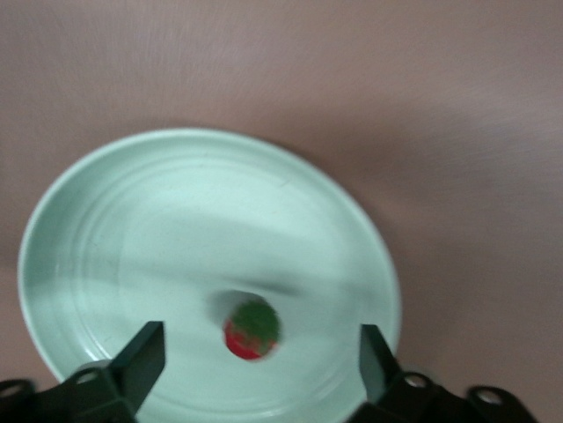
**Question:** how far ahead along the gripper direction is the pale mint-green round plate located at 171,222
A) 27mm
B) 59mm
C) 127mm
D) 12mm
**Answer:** A

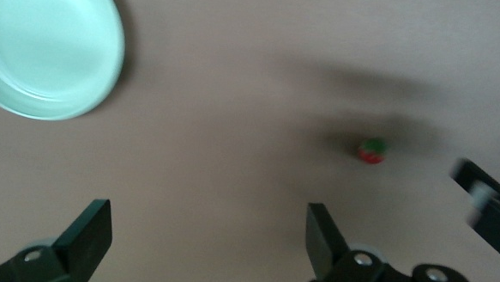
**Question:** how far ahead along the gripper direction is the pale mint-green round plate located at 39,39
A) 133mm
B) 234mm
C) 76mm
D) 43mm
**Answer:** B

